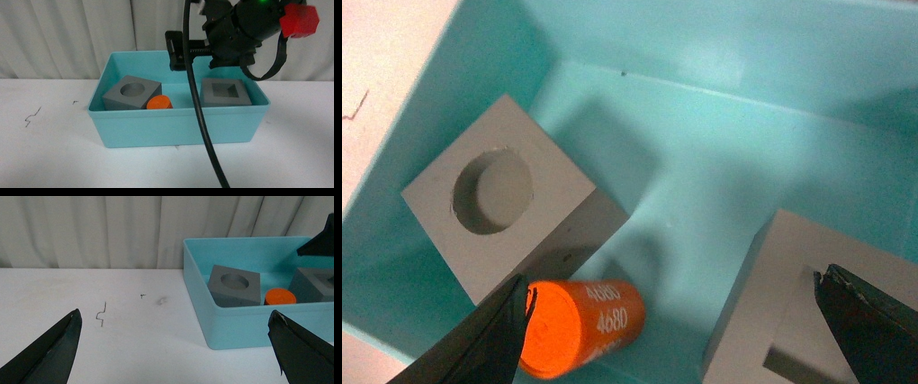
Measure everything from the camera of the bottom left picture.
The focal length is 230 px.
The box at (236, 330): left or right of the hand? right
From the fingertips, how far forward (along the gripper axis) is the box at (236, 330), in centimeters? 18.2 centimeters
